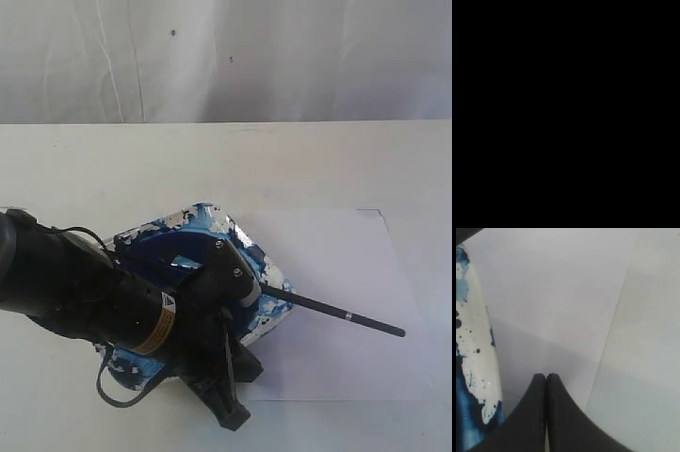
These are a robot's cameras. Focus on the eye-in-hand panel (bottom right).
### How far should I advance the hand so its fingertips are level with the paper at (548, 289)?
Something like 2.0 in.

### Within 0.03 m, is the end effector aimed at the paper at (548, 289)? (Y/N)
N

